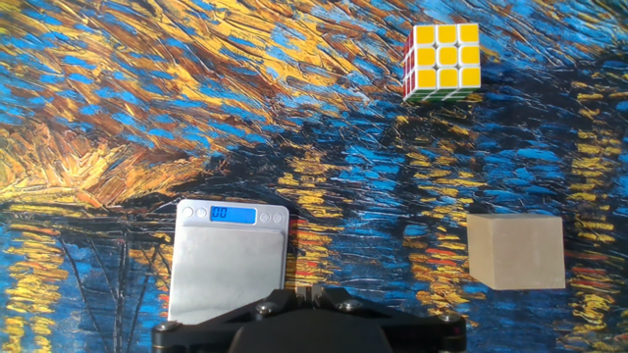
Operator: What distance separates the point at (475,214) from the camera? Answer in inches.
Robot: 16.3
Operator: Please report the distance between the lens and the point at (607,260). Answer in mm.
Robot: 422
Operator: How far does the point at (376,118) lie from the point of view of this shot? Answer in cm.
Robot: 42.9
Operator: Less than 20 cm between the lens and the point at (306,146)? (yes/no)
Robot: no
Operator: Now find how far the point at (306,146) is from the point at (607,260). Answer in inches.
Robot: 12.1
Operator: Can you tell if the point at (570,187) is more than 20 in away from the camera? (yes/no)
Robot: no
